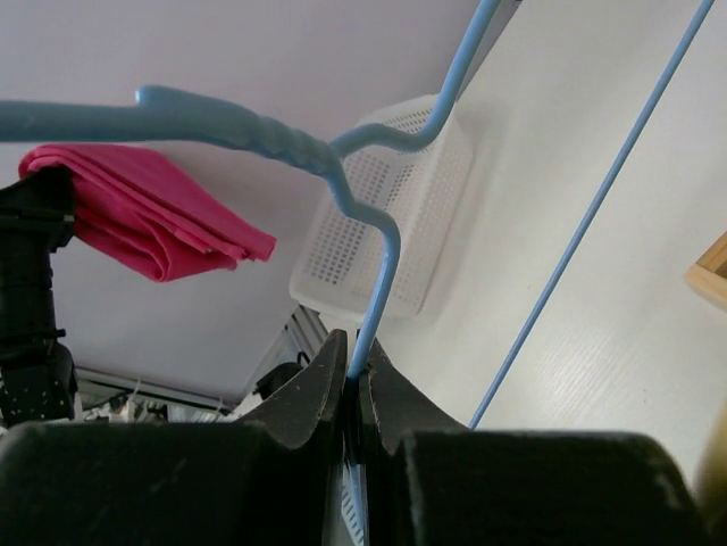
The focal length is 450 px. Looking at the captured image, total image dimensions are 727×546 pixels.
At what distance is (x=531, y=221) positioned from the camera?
0.564m

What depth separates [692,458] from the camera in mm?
358

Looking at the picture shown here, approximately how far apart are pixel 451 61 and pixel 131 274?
0.695 metres

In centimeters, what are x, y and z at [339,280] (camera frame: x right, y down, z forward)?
(-4.4, 0.6, 81.5)

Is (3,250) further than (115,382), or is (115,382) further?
(115,382)

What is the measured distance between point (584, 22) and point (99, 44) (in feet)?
2.212

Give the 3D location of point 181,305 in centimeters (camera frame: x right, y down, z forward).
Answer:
(-34.4, 5.4, 83.7)

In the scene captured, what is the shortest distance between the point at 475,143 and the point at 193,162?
1.498 feet

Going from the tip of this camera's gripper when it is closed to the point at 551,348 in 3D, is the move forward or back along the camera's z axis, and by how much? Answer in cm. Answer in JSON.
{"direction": "forward", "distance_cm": 33.5}

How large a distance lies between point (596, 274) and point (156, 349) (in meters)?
0.771

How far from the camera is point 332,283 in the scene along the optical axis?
80.7 centimetres

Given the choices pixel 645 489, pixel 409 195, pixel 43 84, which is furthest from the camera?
pixel 409 195

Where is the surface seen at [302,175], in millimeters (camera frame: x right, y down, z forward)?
(-111, -184, 813)

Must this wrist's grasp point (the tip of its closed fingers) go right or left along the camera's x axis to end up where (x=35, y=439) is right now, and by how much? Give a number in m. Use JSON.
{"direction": "left", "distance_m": 0.021}

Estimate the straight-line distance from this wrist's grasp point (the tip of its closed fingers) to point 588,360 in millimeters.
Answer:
385

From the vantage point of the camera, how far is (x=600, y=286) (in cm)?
46.7

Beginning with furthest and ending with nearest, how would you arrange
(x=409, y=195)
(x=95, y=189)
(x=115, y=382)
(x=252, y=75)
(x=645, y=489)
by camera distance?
(x=115, y=382), (x=409, y=195), (x=252, y=75), (x=95, y=189), (x=645, y=489)

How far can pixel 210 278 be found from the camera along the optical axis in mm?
835

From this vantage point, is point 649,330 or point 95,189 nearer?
point 649,330

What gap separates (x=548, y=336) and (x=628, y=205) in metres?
0.164

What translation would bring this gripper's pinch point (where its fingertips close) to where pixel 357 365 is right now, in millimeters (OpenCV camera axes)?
(2, 2, -40)

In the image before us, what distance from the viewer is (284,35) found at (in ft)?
2.277

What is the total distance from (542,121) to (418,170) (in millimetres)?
231

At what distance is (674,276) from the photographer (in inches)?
16.36

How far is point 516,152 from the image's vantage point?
626 millimetres

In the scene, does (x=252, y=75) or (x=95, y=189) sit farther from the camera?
(x=252, y=75)

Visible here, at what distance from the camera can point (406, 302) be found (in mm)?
622
